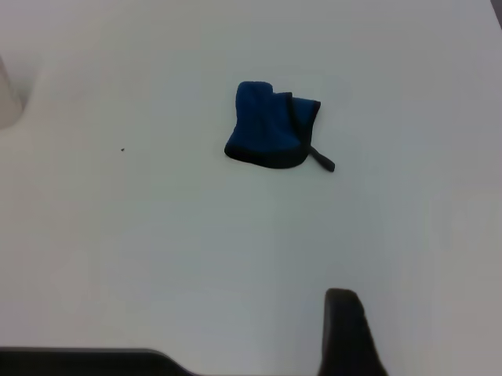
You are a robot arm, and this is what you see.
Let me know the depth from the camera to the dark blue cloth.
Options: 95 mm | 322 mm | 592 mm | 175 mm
592 mm
